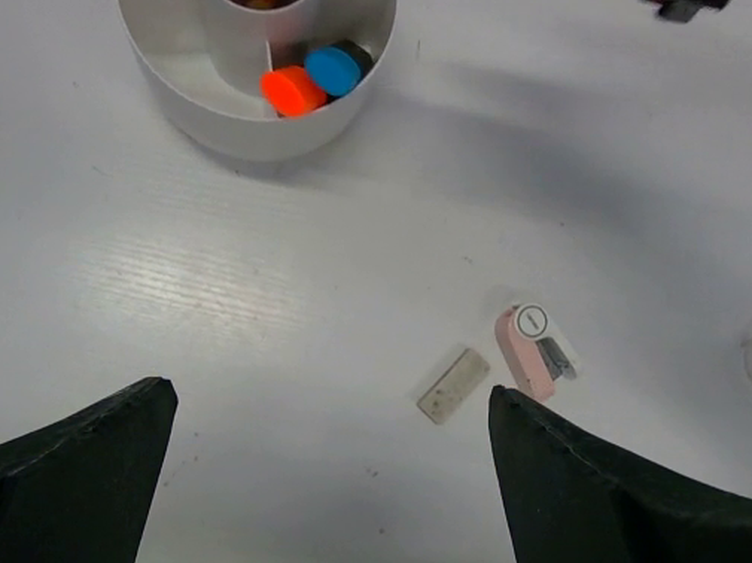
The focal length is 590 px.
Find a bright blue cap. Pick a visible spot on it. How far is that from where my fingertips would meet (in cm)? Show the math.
Where the fingertips would meet: pixel (327, 395), depth ≈ 14.9 cm
Bright blue cap: pixel (332, 70), depth ≈ 29.3 cm
Forward = object depth - fingertip depth = 29.3 - 14.9 = 14.4 cm
Right of the fingertips ≈ -0.3 cm
Down from the fingertips ≈ -14.7 cm
Straight-line distance = sqrt(forward^2 + right^2 + down^2) = sqrt(14.4^2 + (-0.3)^2 + (-14.7)^2) = 20.6 cm
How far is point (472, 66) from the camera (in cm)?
41.7
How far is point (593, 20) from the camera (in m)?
0.434
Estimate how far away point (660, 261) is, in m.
0.433
